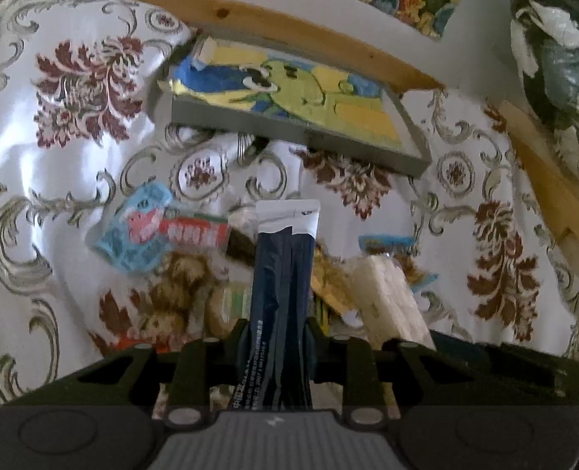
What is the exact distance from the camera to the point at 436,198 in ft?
1.373

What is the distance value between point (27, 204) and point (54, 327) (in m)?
0.110

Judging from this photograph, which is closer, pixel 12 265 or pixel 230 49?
pixel 12 265

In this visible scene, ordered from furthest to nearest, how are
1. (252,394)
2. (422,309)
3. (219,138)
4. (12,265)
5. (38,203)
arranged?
(219,138) > (422,309) > (38,203) > (12,265) > (252,394)

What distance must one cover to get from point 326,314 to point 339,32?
56.0cm

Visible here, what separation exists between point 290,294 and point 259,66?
444 mm

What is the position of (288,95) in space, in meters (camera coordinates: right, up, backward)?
(0.001, 0.213, -0.438)

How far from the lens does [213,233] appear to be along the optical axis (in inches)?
10.71

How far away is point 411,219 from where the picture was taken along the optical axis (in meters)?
0.386

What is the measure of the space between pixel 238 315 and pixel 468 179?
1.243 ft

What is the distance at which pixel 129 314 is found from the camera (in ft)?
0.687

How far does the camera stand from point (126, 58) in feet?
0.995

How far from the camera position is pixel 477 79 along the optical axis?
60.6 centimetres

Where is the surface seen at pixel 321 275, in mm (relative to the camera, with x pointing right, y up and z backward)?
(31, -38, -292)

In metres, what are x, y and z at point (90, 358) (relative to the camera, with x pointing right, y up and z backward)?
(-0.123, -0.075, -0.152)

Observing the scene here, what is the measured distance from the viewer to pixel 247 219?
0.995ft

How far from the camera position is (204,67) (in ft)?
1.309

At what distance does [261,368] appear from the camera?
12.7cm

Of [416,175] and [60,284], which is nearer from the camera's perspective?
[60,284]

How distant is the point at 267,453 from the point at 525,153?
74.0cm

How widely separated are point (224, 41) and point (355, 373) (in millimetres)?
547

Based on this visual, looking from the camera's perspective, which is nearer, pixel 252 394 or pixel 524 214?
pixel 252 394

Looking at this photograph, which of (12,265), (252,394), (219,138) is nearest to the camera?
(252,394)
